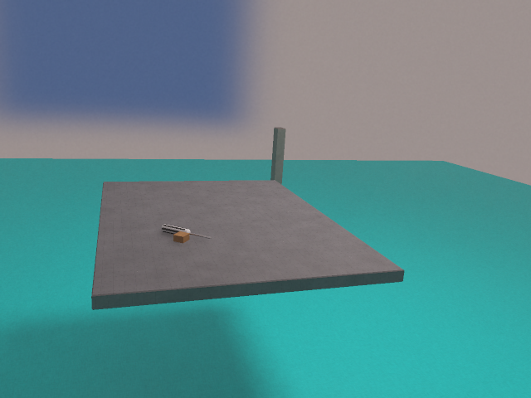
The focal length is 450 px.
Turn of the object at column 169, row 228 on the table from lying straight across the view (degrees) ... 24
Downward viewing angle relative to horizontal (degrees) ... 15
